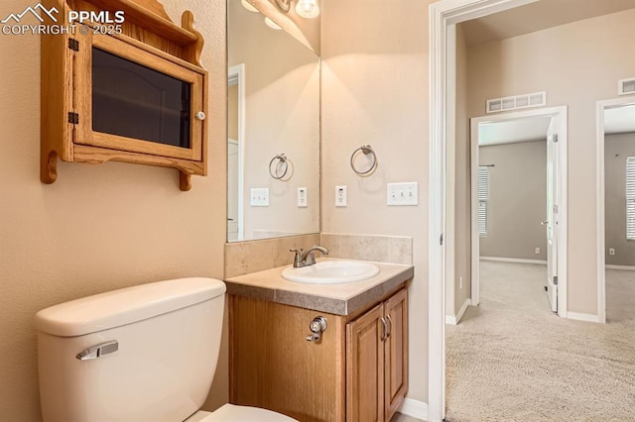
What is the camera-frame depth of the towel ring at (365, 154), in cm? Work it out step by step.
Opposite edges: (363, 145), (363, 176)
Actual span across the line of sight ≈ 17.9 cm
Span in the image = 176 − 145 = 31 px
Focal length ≈ 350 px
Distance from the camera = focal length × actual span / span in the image = 350 × 17.9 / 31 = 202.1 cm
